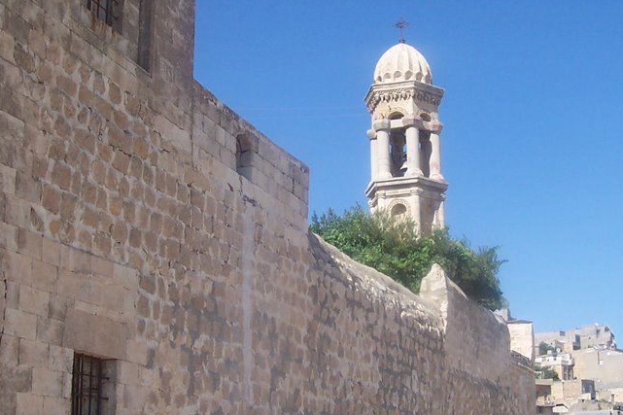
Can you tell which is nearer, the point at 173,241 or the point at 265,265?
the point at 173,241

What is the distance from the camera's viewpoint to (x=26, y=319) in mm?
6517

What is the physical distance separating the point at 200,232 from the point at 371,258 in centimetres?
1543

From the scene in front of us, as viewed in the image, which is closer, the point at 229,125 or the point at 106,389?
the point at 106,389

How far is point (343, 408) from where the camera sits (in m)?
12.0

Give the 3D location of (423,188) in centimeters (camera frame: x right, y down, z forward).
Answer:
(400, -70, 3546)

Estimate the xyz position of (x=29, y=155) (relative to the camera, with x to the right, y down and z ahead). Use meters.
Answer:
(-1.88, -0.35, 6.66)

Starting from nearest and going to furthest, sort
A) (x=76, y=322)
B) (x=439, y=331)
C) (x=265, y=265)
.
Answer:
(x=76, y=322), (x=265, y=265), (x=439, y=331)

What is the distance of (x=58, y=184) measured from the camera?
6952 millimetres

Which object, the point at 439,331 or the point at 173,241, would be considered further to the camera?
the point at 439,331

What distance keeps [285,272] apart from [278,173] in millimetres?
1078

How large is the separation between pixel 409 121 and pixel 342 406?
83.6 ft

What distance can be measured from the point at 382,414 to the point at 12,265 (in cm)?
774

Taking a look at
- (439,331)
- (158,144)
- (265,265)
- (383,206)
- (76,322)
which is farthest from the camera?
(383,206)

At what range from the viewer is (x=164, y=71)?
28.0 feet

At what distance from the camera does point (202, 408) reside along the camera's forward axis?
345 inches

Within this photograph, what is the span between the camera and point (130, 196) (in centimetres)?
785

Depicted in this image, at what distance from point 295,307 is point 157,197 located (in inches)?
123

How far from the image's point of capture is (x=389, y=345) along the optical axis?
13758mm

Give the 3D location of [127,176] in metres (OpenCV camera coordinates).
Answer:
(-1.44, -0.25, 7.84)

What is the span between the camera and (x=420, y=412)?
14.8 m

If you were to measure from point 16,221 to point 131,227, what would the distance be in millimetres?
1430

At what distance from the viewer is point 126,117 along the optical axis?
792 cm
